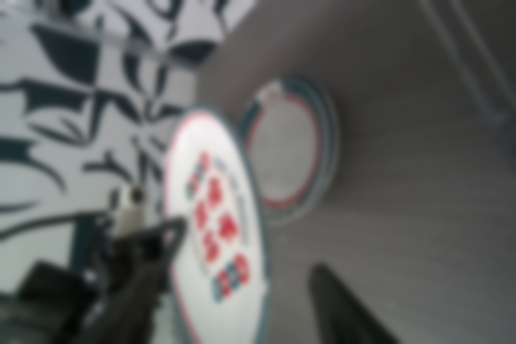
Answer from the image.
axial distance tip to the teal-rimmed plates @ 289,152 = 0.238 meters
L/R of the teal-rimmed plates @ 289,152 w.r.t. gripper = right
